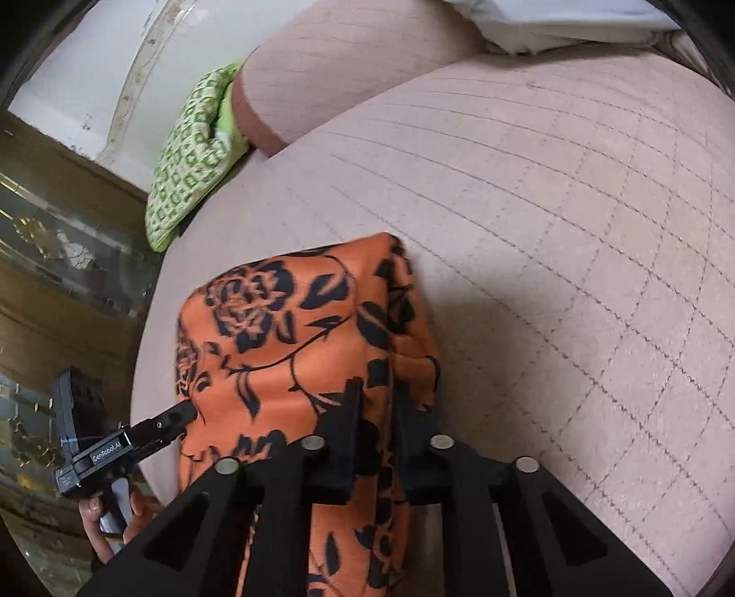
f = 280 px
Work out how far the spot at pixel column 137, row 312 is from the green patterned pillow at column 193, row 155. (Unit: m)
0.985
For this image, is the camera closer to the green patterned pillow at column 193, row 155 or not, when compared with the spot at pixel column 137, row 312? Reply YES or NO.
YES.
How far is the spot at pixel column 432, row 213 from where the picture was taken, in m?
0.212
